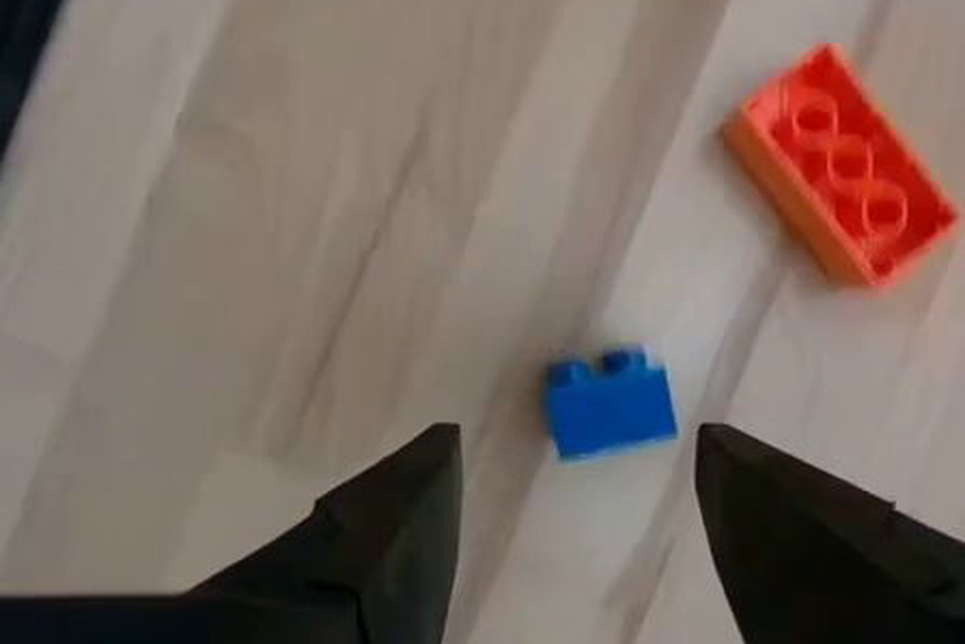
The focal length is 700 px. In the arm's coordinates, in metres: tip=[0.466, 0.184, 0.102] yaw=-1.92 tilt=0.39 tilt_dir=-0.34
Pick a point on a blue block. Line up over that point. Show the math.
Blue block: pixel (610, 410)
Where the gripper would land: (565, 411)
Offset right in the picture ≈ 0.011 m
Offset up in the picture ≈ 0.001 m
Picture right, in the arm's axes = (cos(yaw), sin(yaw)) = (cos(-1.92), sin(-1.92)) = (-0.342, -0.940)
Picture up, in the arm's axes = (-sin(yaw), cos(yaw)) = (0.940, -0.342)
Move = offset right × picture right + offset up × picture up = 0.011 × (-0.342, -0.940) + 0.001 × (0.940, -0.342) = (-0.003, -0.011) m
New position = tip + move = (0.466, 0.184) + (-0.003, -0.011) = (0.463, 0.173) m
Distance to move = √((-0.003)² + (-0.011)²) = 0.011 m
Lined up already (within 0.02 m)? 0.011 < 0.02, so yes
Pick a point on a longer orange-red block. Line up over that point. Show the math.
Longer orange-red block: pixel (854, 194)
Where the gripper would land: (565, 411)
Offset right in the picture ≈ 0.082 m
Offset up in the picture ≈ 0.059 m
Picture right, in the arm's axes = (cos(yaw), sin(yaw)) = (cos(-1.92), sin(-1.92)) = (-0.342, -0.940)
Picture up, in the arm's axes = (-sin(yaw), cos(yaw)) = (0.940, -0.342)
Move = offset right × picture right + offset up × picture up = 0.082 × (-0.342, -0.940) + 0.059 × (0.940, -0.342) = (0.027, -0.097) m
New position = tip + move = (0.466, 0.184) + (0.027, -0.097) = (0.493, 0.087) m
Distance to move = √(0.027² + (-0.097)²) = 0.101 m
Lined up already (within 0.02 m)? 0.101 ≥ 0.02, so no
